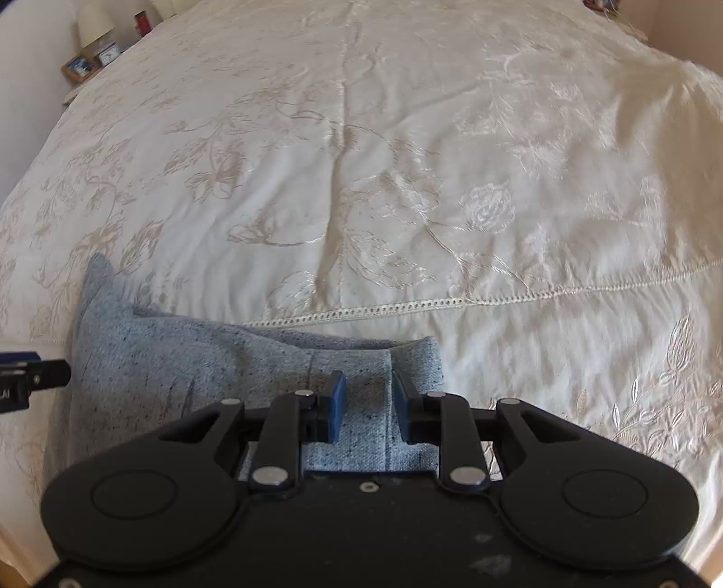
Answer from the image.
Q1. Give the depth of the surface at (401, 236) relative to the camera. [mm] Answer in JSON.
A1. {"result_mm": 256}

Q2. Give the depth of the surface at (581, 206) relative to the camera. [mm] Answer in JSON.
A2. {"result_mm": 264}

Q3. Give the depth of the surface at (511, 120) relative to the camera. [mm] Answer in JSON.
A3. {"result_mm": 319}

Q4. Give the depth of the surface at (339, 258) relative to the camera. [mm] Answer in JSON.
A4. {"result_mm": 250}

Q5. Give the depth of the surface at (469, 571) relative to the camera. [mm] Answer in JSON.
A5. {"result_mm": 35}

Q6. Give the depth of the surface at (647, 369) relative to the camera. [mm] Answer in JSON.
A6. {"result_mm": 191}

